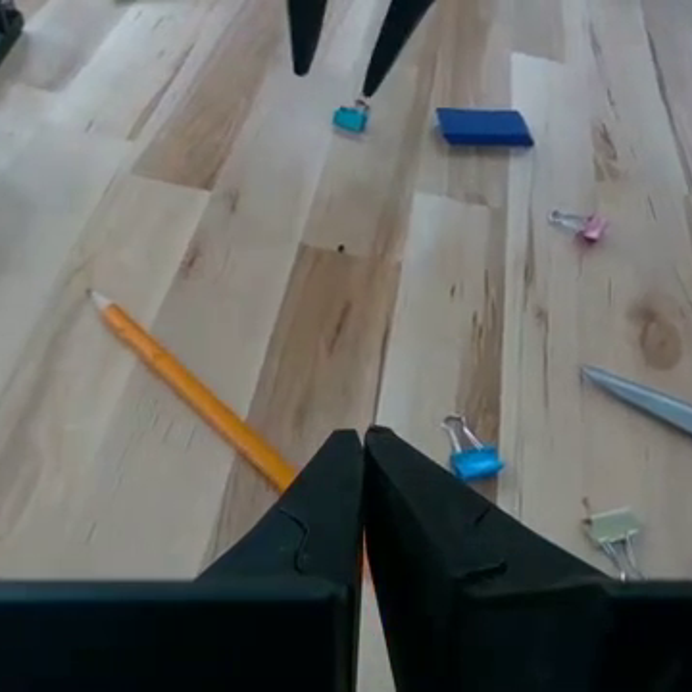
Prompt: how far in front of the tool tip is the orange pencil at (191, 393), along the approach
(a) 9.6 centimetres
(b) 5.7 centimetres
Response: (a)

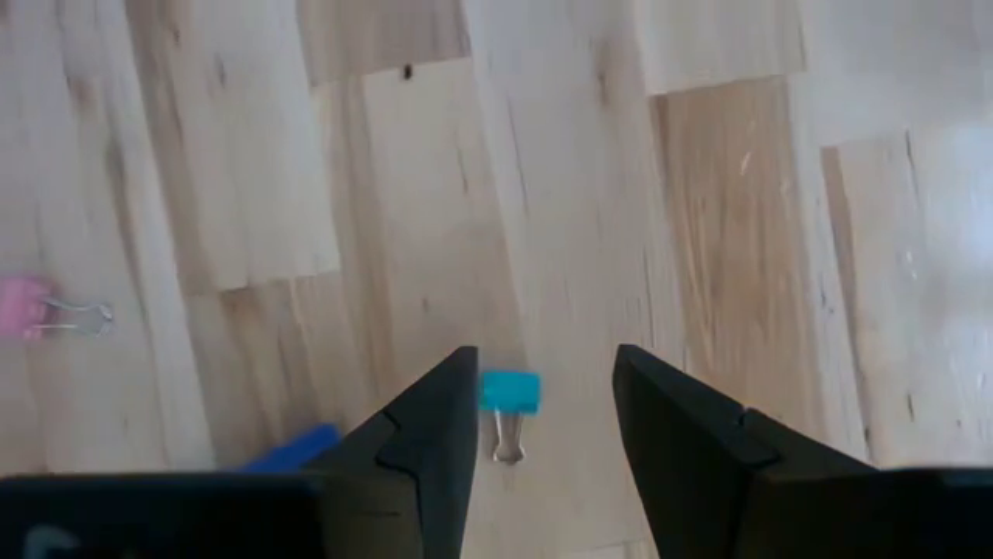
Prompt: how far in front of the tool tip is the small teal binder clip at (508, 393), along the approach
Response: 1.8 centimetres

